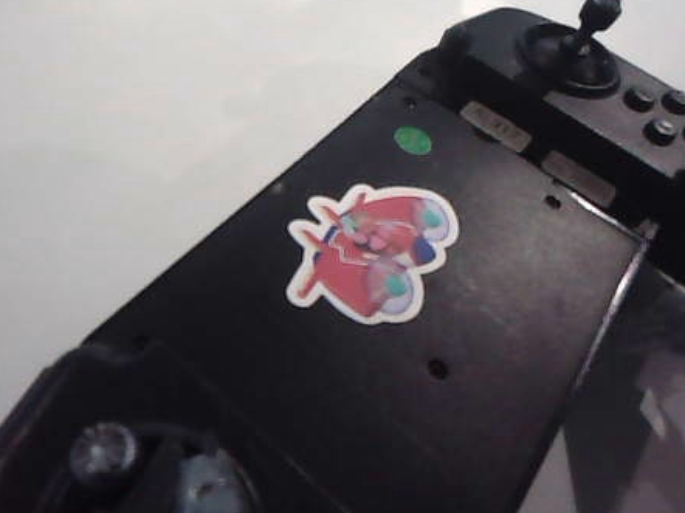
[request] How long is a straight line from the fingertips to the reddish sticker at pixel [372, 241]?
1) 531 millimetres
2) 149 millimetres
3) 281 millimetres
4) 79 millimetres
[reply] 4
